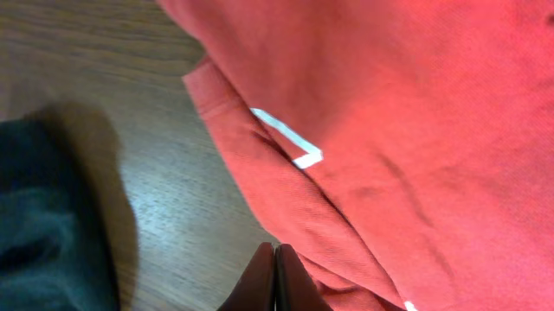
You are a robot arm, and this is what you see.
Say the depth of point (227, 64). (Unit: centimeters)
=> 14.7cm
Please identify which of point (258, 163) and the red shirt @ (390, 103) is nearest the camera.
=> The red shirt @ (390, 103)
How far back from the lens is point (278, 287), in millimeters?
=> 74mm
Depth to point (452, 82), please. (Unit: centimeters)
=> 11.5cm
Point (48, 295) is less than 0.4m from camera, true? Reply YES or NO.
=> YES
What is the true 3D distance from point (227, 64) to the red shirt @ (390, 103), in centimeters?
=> 8.3cm
